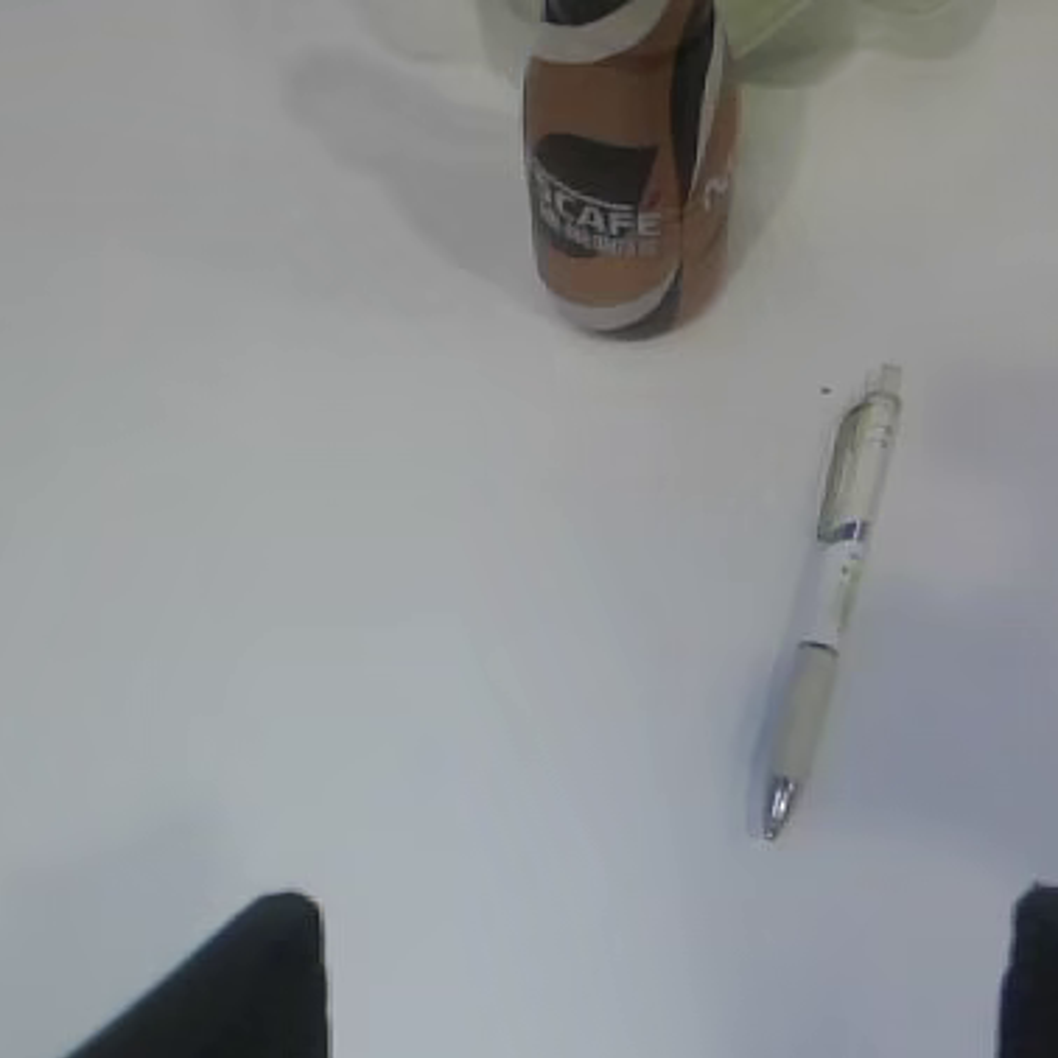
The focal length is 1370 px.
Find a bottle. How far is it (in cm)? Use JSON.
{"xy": [628, 76], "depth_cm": 32.6}
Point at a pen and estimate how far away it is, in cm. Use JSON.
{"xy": [866, 435], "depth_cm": 40.1}
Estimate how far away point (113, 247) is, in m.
0.430
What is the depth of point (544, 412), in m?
0.412
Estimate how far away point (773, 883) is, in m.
0.362
